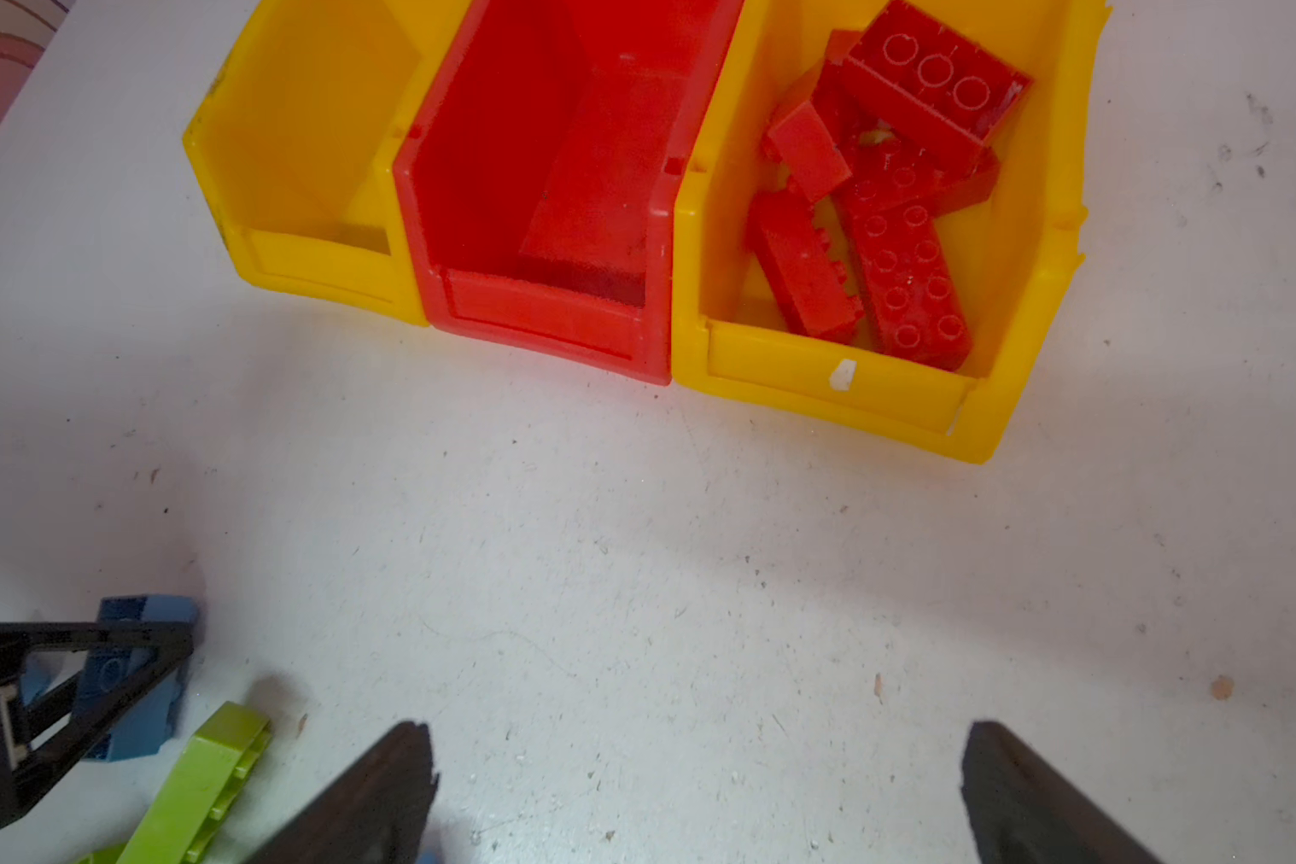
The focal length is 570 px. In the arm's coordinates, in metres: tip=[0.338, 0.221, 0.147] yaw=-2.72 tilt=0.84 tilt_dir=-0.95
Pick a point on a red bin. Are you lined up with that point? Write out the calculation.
Red bin: at (541, 334)
Going straight down, the gripper lands at: (762, 694)
Offset right in the picture ≈ -0.084 m
Offset up in the picture ≈ 0.134 m
Picture right, in the arm's axes = (cos(yaw), sin(yaw)) = (cos(-2.72), sin(-2.72)) = (-0.912, -0.409)
Picture up, in the arm's axes = (-sin(yaw), cos(yaw)) = (0.409, -0.912)
Move = offset right × picture right + offset up × picture up = -0.084 × (-0.912, -0.409) + 0.134 × (0.409, -0.912) = (0.131, -0.088) m
Target = tip + move = (0.338, 0.221) + (0.131, -0.088) = (0.469, 0.133) m
Length of the move = √(0.131² + (-0.088)²) = 0.158 m
Lined up (within 0.02 m)? 0.158 ≥ 0.02, so no
